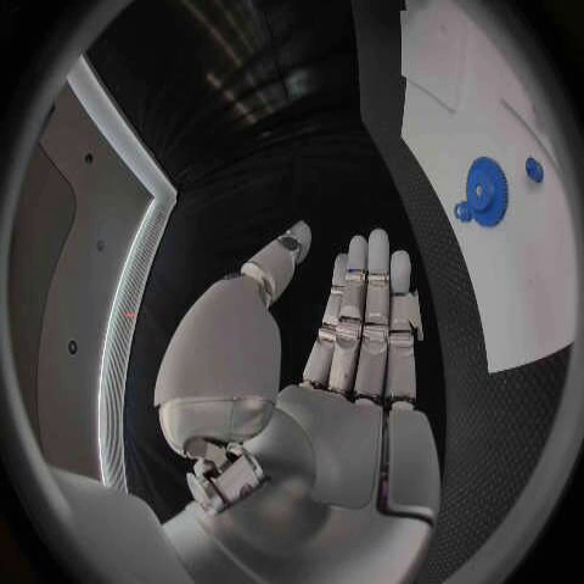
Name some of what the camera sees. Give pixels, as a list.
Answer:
- gear [487, 187]

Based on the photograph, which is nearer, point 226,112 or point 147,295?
point 226,112

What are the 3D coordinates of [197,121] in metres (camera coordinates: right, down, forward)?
(-0.804, -1.140, 0.961)

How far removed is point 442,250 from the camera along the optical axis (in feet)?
0.66

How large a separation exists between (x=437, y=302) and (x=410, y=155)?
0.24m

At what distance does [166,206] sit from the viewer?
4.925 ft

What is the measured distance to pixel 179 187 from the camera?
1616 mm

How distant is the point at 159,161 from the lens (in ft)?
4.22

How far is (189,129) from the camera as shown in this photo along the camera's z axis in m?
1.02

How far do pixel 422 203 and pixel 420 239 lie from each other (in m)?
0.06

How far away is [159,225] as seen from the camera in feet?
4.71

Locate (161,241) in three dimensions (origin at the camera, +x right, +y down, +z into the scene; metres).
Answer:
(-1.465, -0.448, 1.452)

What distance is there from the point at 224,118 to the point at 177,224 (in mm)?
914

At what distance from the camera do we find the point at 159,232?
4.707 feet

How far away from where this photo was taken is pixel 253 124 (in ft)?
3.32

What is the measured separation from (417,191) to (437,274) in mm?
135
